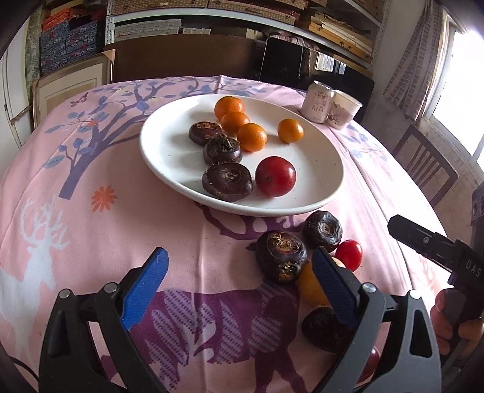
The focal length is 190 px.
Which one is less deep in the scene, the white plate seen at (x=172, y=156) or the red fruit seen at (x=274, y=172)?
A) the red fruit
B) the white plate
A
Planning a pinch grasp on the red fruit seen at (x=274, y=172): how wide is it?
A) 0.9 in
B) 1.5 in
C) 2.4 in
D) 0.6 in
B
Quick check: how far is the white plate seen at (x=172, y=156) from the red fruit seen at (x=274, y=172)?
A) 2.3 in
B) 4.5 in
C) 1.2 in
B
